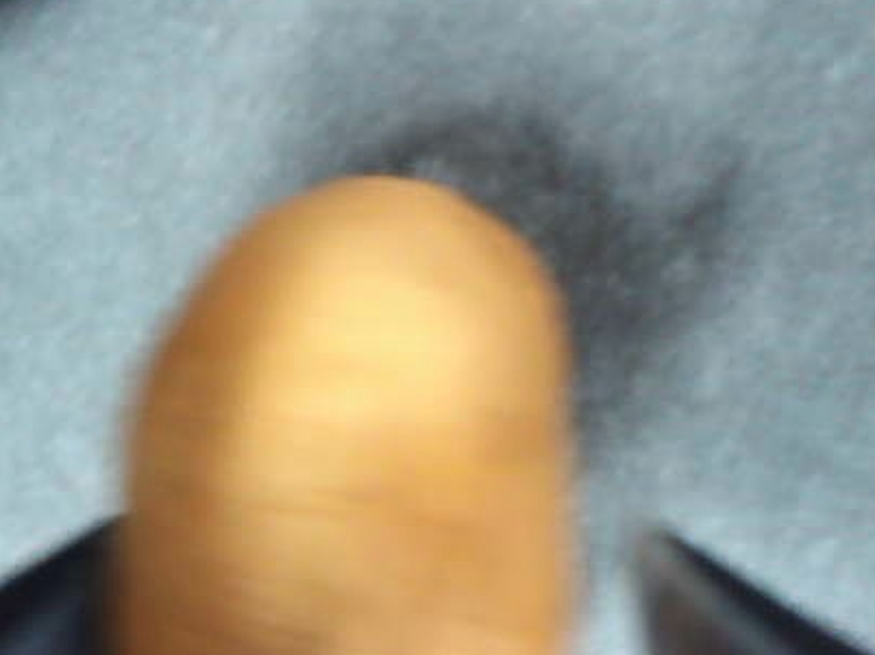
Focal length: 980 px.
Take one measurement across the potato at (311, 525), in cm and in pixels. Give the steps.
Actual size: about 4.9 cm
Opposite edges: (118, 525), (571, 525)
Size in pixels = 571 - 118 = 453 px
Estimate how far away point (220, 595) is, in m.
0.10
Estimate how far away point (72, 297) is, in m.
0.15
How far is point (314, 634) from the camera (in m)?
0.09
